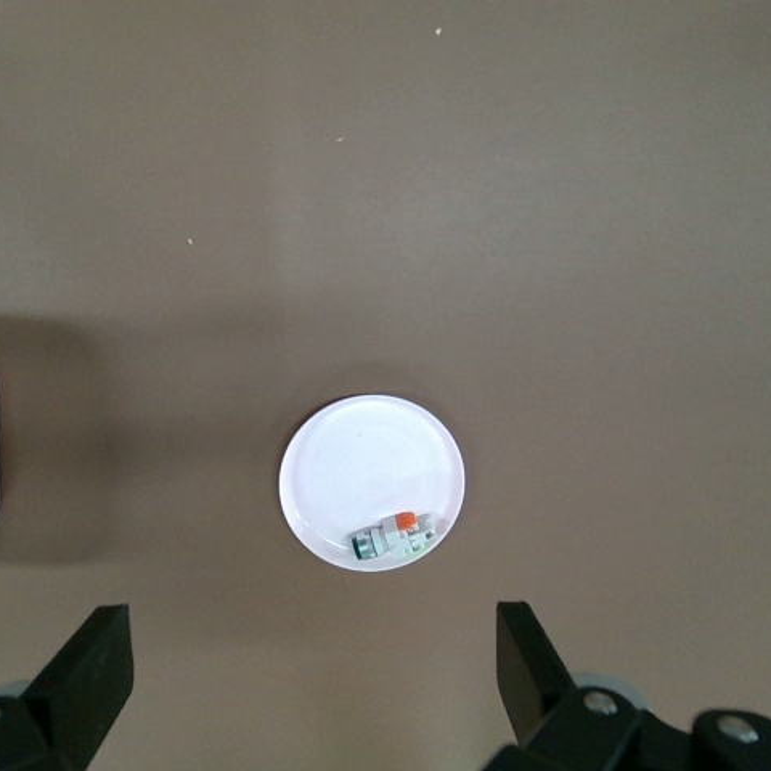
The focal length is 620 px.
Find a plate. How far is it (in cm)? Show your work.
Location: (371, 458)
Edges: (280, 483), (465, 483)
Span in pixels = 465 - 280 = 185 px
True span ≈ 18.4 cm
Depth = focal length × true span / span in pixels = 620 × 18.4 / 185 = 61.7 cm
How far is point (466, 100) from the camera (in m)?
0.569
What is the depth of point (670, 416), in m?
0.631
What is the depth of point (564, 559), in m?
0.658
